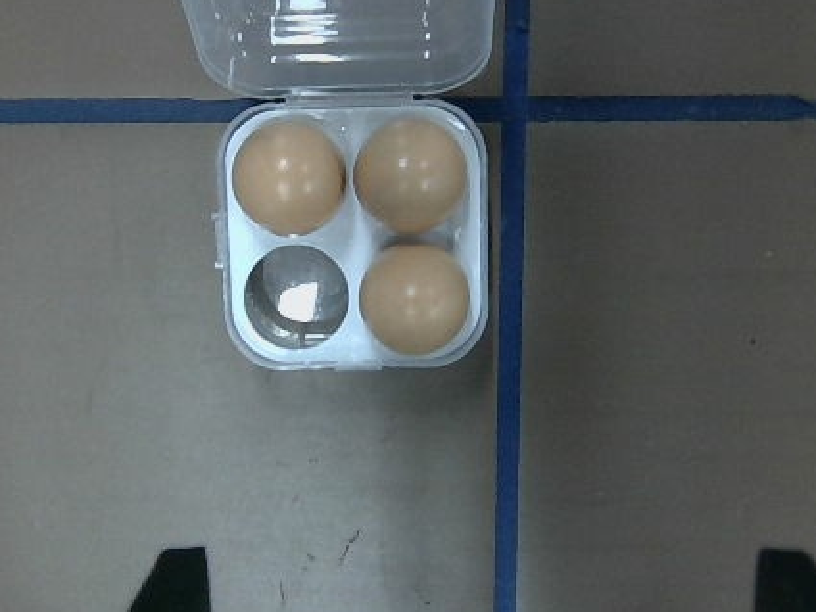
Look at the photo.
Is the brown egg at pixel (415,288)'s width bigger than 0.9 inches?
Yes
